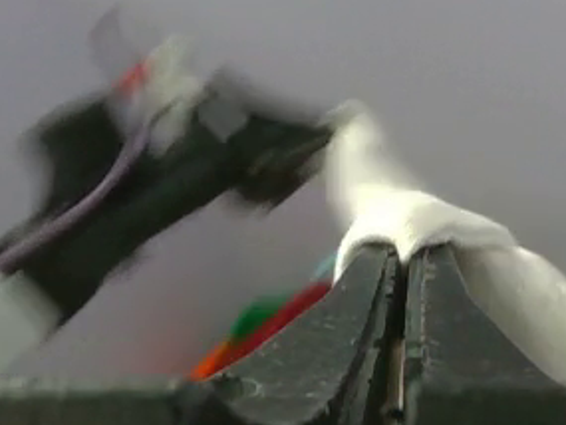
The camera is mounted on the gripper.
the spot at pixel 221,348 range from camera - 113.0 cm
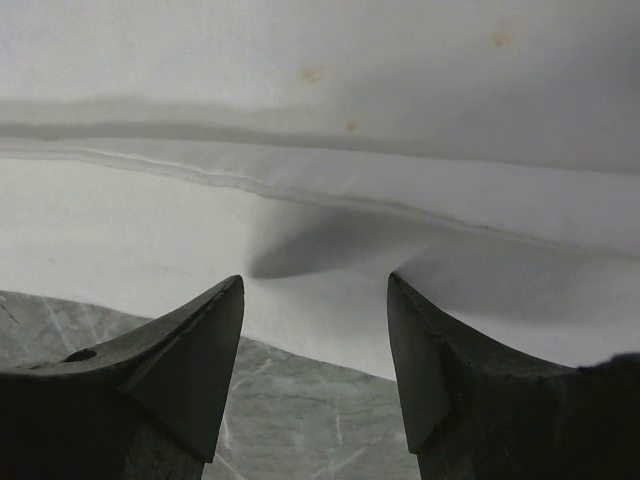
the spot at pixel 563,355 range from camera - 13.9 cm
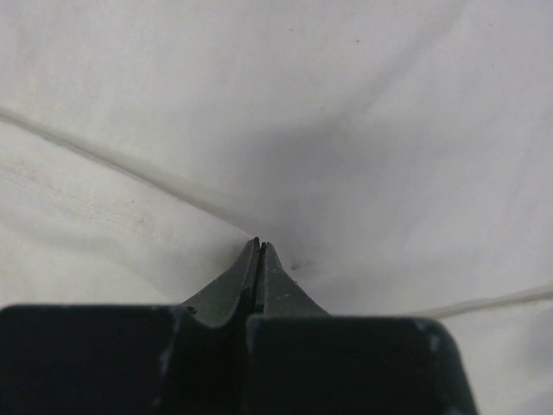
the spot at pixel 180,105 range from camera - 16.2 cm
